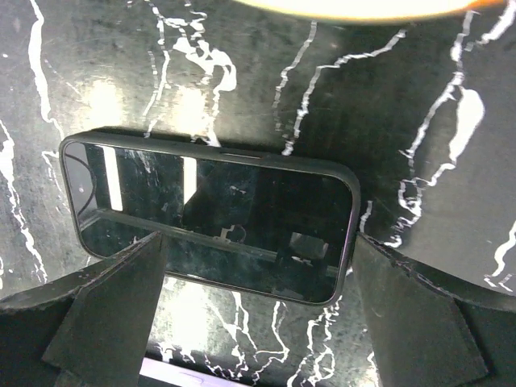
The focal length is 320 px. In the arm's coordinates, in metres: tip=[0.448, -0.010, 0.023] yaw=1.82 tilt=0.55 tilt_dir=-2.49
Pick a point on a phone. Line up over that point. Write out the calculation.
Phone: pixel (255, 222)
Spot straight below the gripper: (259, 233)
Gap right in the image ~ -0.003 m
Gap up in the image ~ 0.006 m
Image right, in the arm's axes = (cos(yaw), sin(yaw)) = (cos(1.82), sin(1.82)) = (-0.247, 0.969)
Image up, in the arm's axes = (-sin(yaw), cos(yaw)) = (-0.969, -0.247)
Move = gap right * image right + gap up * image up = -0.003 * (-0.247, 0.969) + 0.006 * (-0.969, -0.247) = (-0.005, -0.004) m
New position = tip + move = (0.448, -0.010) + (-0.005, -0.004) = (0.443, -0.014) m
Distance to move = sqrt((-0.005)**2 + (-0.004)**2) = 0.006 m
Lined up before the move (within 0.02 m)? 0.006 < 0.02, so yes
